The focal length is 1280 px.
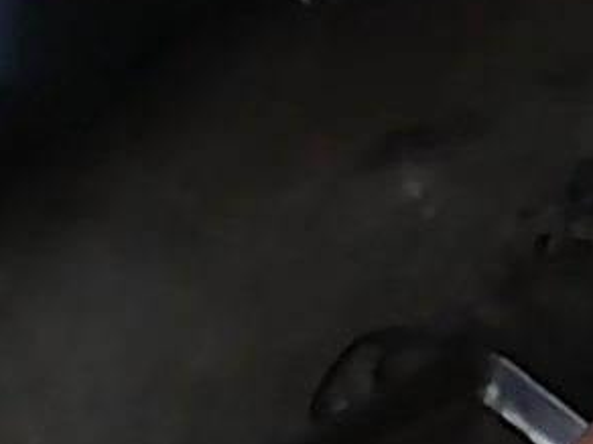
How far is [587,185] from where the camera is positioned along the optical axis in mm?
1151

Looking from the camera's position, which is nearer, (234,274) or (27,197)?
(234,274)

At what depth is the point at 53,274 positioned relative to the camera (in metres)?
1.291

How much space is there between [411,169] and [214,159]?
213 mm

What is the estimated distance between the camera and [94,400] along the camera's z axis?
44.46 inches

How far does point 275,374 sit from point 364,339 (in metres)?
0.084

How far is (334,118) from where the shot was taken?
1.342m

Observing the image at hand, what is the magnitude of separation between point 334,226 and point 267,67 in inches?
10.91

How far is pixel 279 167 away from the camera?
129.8cm

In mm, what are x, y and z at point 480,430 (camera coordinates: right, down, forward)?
(146, 166, 998)

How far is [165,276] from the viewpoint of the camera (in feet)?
3.966

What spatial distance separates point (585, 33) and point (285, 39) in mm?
348

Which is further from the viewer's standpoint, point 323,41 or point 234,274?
point 323,41

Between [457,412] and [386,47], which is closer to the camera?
[457,412]

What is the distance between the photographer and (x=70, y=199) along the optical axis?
4.404 ft

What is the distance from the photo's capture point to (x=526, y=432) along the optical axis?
3.250 ft

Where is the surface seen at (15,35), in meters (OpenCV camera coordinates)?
(-0.329, -0.218, 1.545)

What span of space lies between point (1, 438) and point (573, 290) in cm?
52.9

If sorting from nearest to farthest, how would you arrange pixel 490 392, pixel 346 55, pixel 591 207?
pixel 490 392 → pixel 591 207 → pixel 346 55

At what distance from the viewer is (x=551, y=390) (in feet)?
3.212

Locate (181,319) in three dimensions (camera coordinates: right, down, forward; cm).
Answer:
(-10.3, 8.8, 116.0)

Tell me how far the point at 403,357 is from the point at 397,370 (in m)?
0.017

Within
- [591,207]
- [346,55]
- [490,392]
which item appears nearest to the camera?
[490,392]
